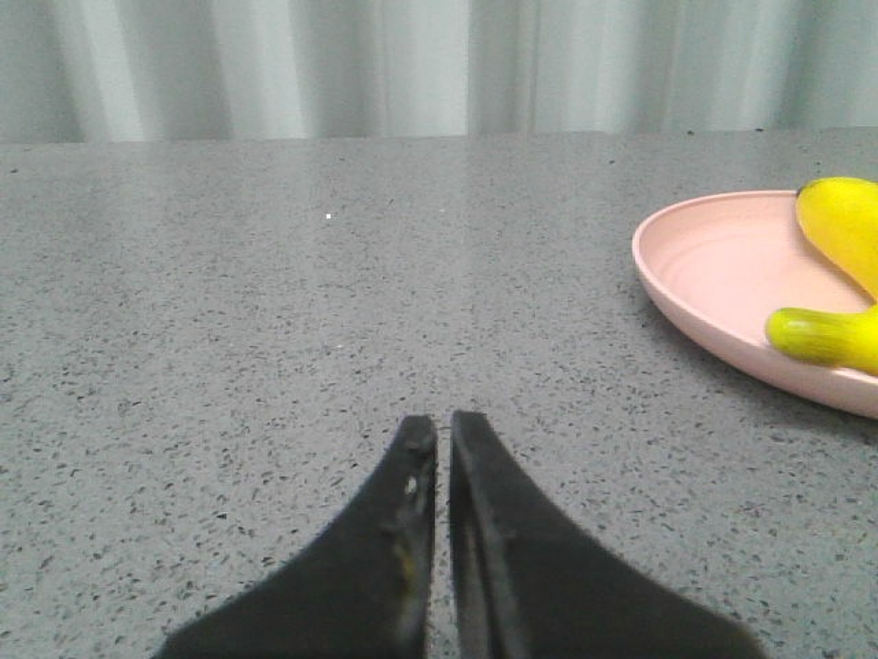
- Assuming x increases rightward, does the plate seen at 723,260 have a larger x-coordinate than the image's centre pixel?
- Yes.
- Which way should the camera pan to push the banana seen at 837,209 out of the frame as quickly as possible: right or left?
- Left.
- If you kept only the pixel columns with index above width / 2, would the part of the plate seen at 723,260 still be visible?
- Yes.
